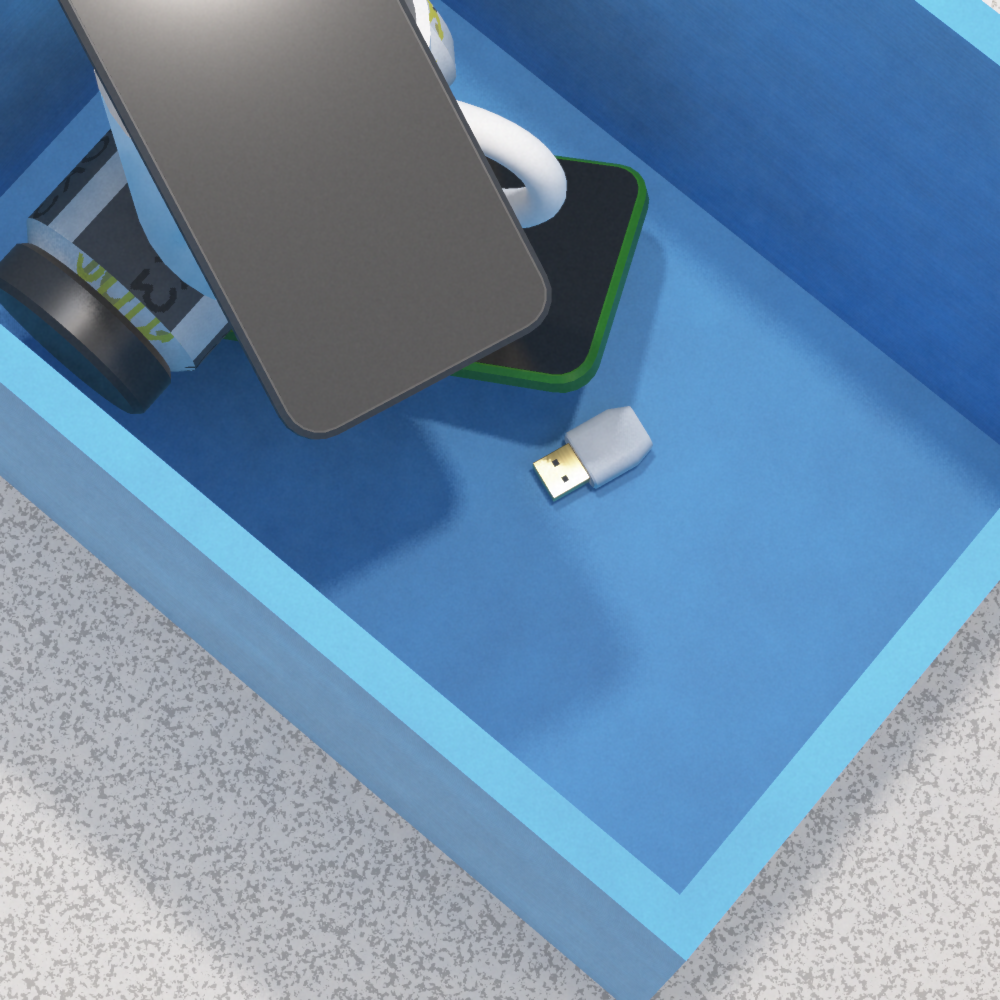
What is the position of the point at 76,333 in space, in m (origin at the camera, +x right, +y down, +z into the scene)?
(-0.110, -0.043, 0.754)

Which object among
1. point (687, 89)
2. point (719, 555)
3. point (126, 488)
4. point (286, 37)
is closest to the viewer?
point (126, 488)

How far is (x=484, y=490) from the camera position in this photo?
2.709ft

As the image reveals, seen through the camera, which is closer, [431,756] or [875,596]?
[431,756]

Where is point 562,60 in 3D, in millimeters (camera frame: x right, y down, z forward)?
(18, -125, 825)

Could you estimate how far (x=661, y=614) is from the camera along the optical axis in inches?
32.19

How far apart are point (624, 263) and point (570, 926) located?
188 mm

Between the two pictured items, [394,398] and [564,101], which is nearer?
[394,398]

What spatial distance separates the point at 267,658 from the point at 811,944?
195 mm

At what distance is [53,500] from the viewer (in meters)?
0.766

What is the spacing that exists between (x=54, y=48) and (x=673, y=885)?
28.7 centimetres

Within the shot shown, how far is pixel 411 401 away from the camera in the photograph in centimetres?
83.1

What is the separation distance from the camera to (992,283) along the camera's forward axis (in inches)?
28.76

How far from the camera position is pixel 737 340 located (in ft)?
2.741

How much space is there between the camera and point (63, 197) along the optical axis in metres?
0.768

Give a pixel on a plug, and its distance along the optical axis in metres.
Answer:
(595, 452), 0.818 metres

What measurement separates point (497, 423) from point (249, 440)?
0.071m

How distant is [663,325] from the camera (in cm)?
83.7
